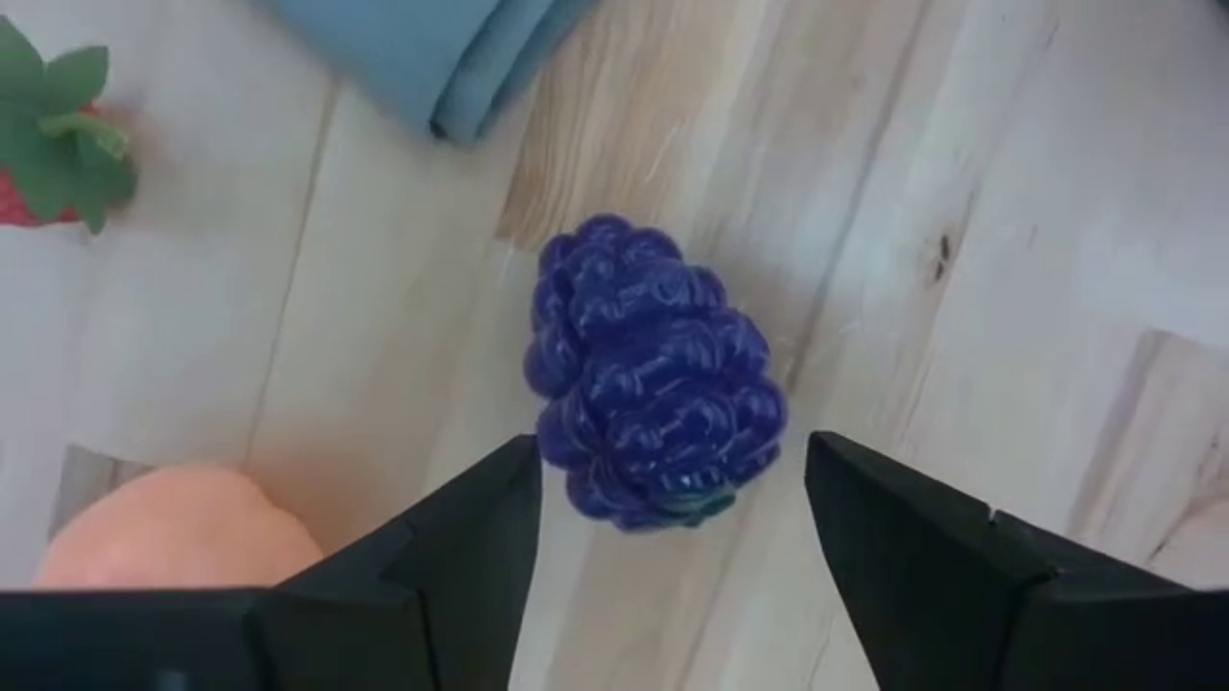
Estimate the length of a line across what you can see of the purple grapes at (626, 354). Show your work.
Real size ~ 6.3 cm
Opposite edges: (552, 238), (723, 507)
Apparent size = sqrt((723 - 552)**2 + (507 - 238)**2) = 319 px
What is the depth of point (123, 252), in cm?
14.7
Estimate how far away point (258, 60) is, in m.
0.14
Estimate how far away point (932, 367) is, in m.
0.15
